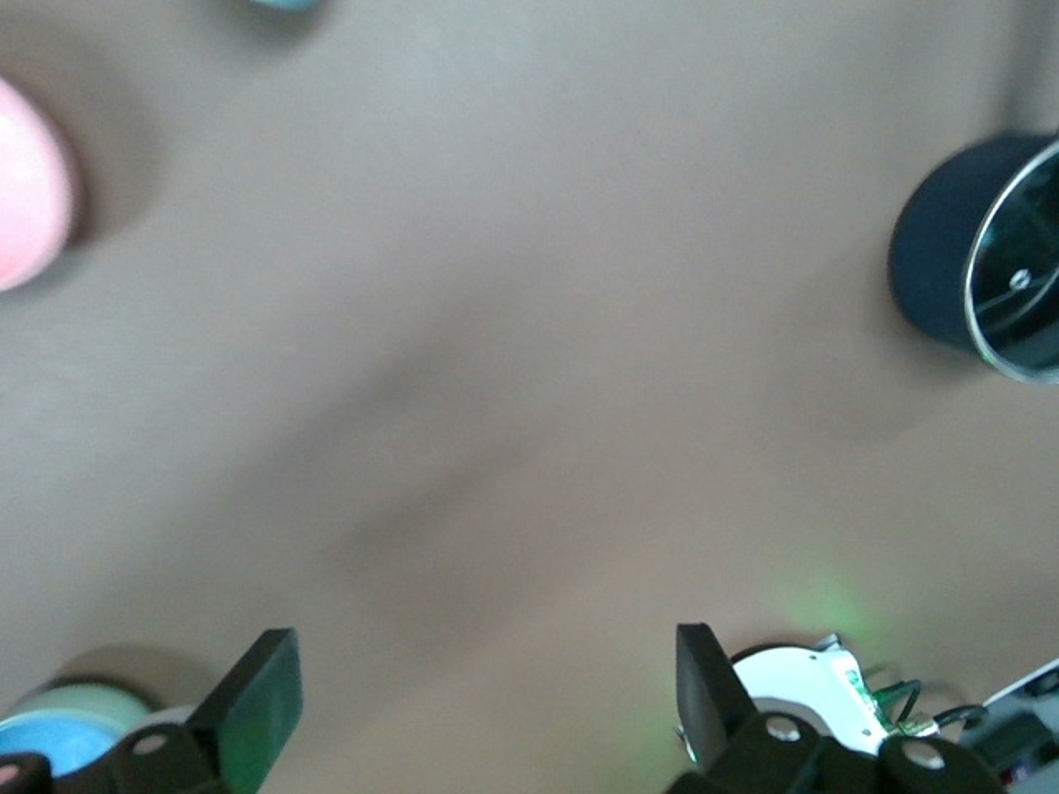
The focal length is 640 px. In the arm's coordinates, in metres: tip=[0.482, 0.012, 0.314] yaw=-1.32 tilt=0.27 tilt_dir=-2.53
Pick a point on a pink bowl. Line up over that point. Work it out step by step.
Pink bowl: at (25, 181)
Spot straight below the gripper: (468, 323)
Gap right in the picture ≈ -0.263 m
Gap up in the picture ≈ 0.103 m
Picture right, in the arm's axes = (cos(yaw), sin(yaw)) = (cos(-1.32), sin(-1.32)) = (0.248, -0.969)
Picture up, in the arm's axes = (-sin(yaw), cos(yaw)) = (0.969, 0.248)
Move = gap right × picture right + gap up × picture up = -0.263 × (0.248, -0.969) + 0.103 × (0.969, 0.248) = (0.035, 0.280) m
Goal = tip + move = (0.482, 0.012) + (0.035, 0.280) = (0.517, 0.292) m
Length of the move = √(0.035² + 0.280²) = 0.282 m
Lined up to begin with (within 0.02 m)? 0.282 ≥ 0.02, so no
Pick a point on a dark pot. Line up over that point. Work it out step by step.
Dark pot: at (985, 257)
Spot straight below the gripper: (468, 323)
Gap right in the picture ≈ 0.337 m
Gap up in the picture ≈ 0.048 m
Picture right, in the arm's axes = (cos(yaw), sin(yaw)) = (cos(-1.32), sin(-1.32)) = (0.248, -0.969)
Picture up, in the arm's axes = (-sin(yaw), cos(yaw)) = (0.969, 0.248)
Move = gap right × picture right + gap up × picture up = 0.337 × (0.248, -0.969) + 0.048 × (0.969, 0.248) = (0.130, -0.315) m
Goal = tip + move = (0.482, 0.012) + (0.130, -0.315) = (0.612, -0.303) m
Length of the move = √(0.130² + (-0.315)²) = 0.341 m
Lined up to begin with (within 0.02 m)? 0.341 ≥ 0.02, so no
